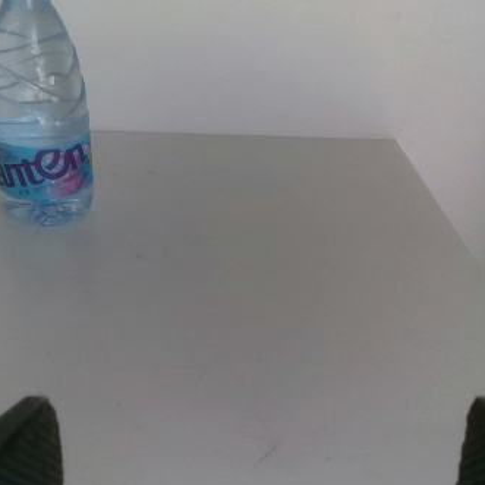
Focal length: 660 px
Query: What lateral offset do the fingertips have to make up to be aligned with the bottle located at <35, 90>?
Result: Left 131 mm
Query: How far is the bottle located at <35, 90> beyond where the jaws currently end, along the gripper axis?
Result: About 336 mm
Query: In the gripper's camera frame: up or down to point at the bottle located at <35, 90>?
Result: Up
